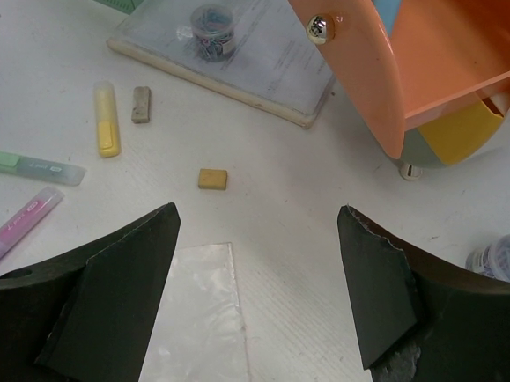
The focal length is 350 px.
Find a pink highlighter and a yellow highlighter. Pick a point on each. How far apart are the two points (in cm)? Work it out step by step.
Pink highlighter: at (14, 230), depth ≈ 36.6 cm
Yellow highlighter: at (105, 93), depth ≈ 46.1 cm
Difference in the image plane ≈ 17.7 cm
Depth difference = 46.1 - 36.6 = 9.5 cm
Distance = √(difference in the image plane² + depth difference²) = √(17.7² + 9.5²) = 20.1 cm
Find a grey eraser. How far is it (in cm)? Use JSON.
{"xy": [142, 93], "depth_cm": 46.3}
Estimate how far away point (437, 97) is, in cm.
27.0
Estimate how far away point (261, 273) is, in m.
0.373
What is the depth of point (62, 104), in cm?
46.1
